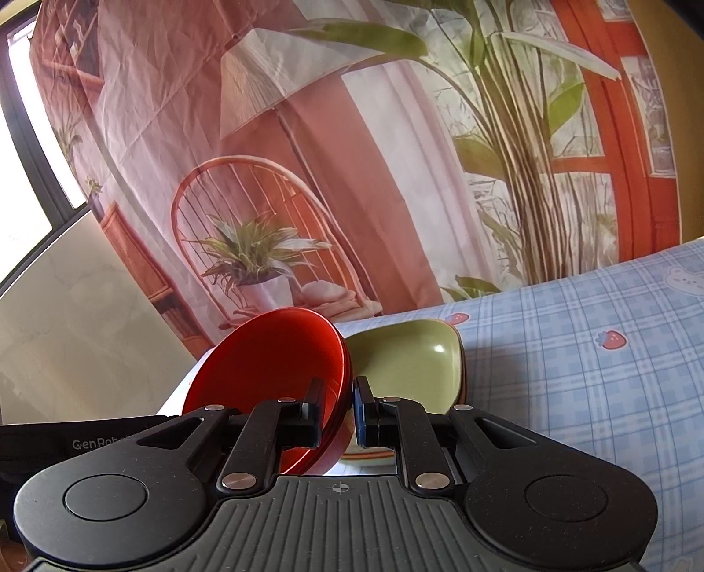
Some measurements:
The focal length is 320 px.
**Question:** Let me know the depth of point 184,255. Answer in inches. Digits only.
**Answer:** 27.6

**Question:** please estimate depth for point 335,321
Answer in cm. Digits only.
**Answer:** 62.6

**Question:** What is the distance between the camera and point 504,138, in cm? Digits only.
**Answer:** 31.3

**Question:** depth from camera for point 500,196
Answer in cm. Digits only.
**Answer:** 36.3

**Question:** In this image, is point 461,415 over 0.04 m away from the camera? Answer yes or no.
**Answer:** Yes.

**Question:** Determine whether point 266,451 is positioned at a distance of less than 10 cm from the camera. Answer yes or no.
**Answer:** Yes.

